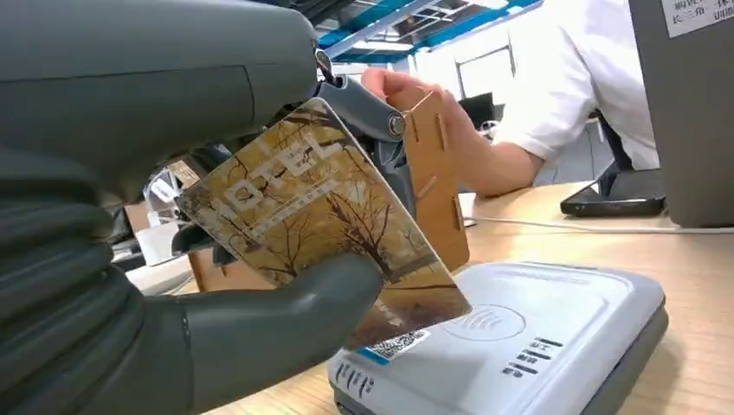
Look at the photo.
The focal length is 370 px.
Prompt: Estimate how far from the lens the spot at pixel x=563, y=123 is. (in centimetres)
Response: Its depth is about 49.4 cm.

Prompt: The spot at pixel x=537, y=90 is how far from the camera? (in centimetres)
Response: That's 50.3 cm.

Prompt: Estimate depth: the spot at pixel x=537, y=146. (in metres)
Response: 0.502 m.

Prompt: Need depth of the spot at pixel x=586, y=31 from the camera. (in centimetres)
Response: Close to 46.9 cm.

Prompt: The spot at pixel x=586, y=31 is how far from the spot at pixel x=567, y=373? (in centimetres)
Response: Somewhere around 49.5 cm.

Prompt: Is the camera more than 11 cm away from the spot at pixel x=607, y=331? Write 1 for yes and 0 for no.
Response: 1

